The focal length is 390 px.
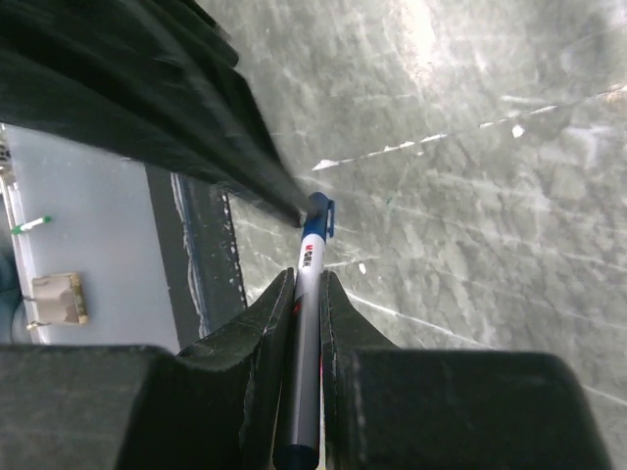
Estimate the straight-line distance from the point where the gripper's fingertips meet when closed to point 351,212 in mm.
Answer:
158

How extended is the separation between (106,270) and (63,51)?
474mm

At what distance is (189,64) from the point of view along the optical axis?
128mm

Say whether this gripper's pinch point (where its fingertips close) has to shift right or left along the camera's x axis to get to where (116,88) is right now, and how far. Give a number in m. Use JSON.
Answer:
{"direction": "left", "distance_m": 0.061}

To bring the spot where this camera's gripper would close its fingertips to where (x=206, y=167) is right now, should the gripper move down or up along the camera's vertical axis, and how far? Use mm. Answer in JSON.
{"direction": "up", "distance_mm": 43}

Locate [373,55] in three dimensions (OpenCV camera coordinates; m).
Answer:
(0.038, -0.128, 0.276)

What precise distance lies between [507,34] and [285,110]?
172 mm

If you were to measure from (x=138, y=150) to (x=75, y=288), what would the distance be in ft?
1.720

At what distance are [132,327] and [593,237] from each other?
0.505 metres

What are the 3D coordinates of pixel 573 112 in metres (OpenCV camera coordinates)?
(0.142, -0.068, 0.214)

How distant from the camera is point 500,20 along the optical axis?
0.750 ft

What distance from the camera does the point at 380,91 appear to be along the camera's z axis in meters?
0.276

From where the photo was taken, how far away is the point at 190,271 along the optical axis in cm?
41.4

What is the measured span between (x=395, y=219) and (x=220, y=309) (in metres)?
0.215

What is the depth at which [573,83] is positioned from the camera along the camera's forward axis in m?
0.213

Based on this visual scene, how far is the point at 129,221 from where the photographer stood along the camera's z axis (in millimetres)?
470

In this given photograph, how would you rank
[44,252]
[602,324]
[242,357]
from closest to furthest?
[242,357]
[602,324]
[44,252]

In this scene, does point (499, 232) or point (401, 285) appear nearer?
point (499, 232)

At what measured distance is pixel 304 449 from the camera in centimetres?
8.1

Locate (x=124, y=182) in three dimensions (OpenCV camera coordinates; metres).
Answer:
(-0.238, -0.061, 0.465)

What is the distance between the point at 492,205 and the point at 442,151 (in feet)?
0.158

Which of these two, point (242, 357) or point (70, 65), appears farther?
point (70, 65)

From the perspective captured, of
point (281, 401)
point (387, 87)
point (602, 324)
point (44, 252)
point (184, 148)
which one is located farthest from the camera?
point (44, 252)

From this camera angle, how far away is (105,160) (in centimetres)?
48.4

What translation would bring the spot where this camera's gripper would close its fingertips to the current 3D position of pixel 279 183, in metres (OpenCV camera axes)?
(-0.012, -0.039, 0.011)

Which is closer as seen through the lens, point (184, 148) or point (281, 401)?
point (281, 401)

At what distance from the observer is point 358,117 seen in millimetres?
288
